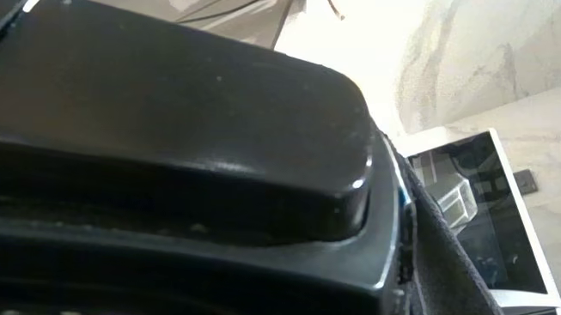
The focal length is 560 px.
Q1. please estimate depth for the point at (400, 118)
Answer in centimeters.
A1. The depth is 164.4cm.

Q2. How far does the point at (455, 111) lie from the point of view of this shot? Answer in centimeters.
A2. It's 161.2cm away.

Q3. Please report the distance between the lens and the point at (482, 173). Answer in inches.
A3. I'd estimate 32.1in.

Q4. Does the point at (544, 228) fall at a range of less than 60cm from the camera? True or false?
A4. False

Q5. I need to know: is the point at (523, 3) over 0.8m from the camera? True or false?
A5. True

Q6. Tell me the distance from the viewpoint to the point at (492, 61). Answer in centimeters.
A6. The camera is 152.5cm from the point at (492, 61).

